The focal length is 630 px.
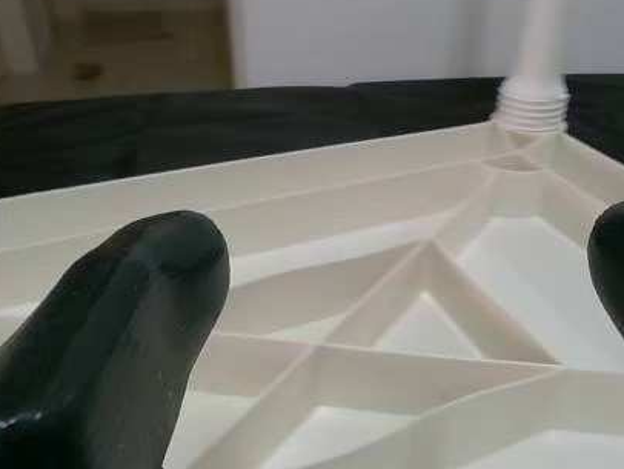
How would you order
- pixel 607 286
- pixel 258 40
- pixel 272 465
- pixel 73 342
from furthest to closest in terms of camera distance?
pixel 258 40 > pixel 272 465 > pixel 607 286 > pixel 73 342

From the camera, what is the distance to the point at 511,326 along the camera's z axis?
25.3 centimetres

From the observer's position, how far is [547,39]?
361 mm

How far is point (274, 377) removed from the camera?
0.230 m

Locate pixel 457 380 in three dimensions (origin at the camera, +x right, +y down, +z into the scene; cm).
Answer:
(5.2, 5.2, 22.5)

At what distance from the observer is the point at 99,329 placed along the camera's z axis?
6.7cm

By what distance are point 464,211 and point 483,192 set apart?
0.023 metres

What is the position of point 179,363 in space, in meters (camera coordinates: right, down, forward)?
(-0.018, 0.017, 0.086)

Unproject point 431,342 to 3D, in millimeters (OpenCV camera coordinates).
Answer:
(50, 45, 261)

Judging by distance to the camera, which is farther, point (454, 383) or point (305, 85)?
point (305, 85)

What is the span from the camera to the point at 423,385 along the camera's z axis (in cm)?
22.9

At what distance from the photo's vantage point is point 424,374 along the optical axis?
23.1 centimetres

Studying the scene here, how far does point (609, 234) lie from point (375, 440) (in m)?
0.133

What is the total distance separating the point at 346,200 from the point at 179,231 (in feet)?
0.771

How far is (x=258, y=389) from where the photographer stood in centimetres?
23.1

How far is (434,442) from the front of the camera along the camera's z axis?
0.209 metres

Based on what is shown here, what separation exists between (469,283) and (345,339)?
0.204ft

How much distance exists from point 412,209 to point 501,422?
0.456ft

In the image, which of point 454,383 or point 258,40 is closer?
point 454,383

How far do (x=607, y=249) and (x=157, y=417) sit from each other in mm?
68

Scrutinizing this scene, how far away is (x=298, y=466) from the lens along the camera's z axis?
7.81 inches

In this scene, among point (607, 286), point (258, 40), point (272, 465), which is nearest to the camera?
point (607, 286)

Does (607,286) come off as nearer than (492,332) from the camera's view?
Yes
